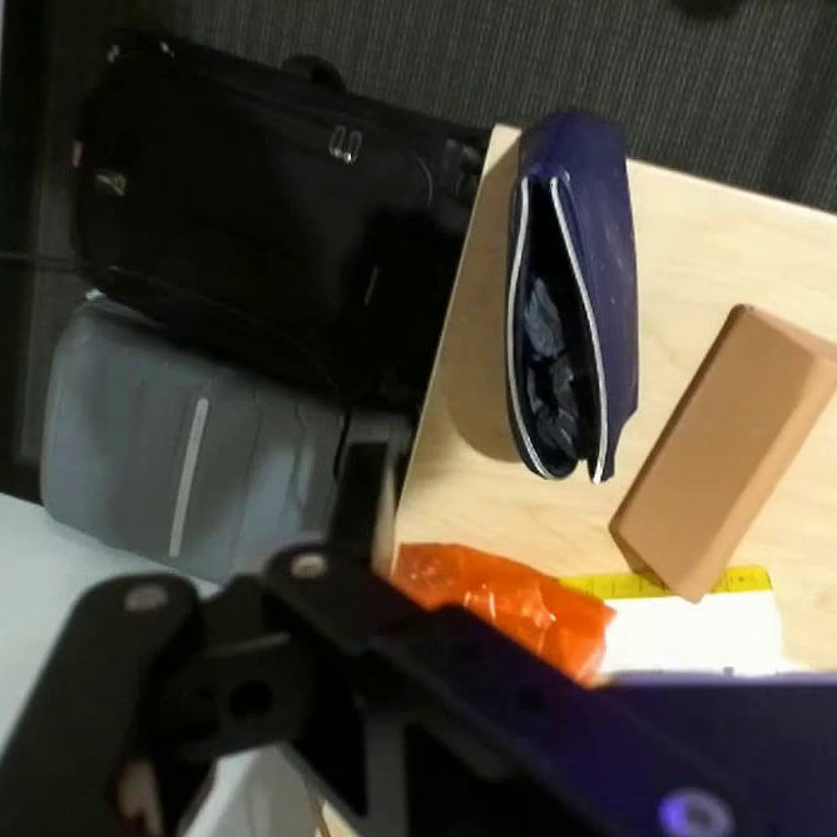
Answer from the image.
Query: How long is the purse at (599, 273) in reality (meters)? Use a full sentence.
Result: The object referred to as the purse at (599, 273) is roughly 0.19 meters long.
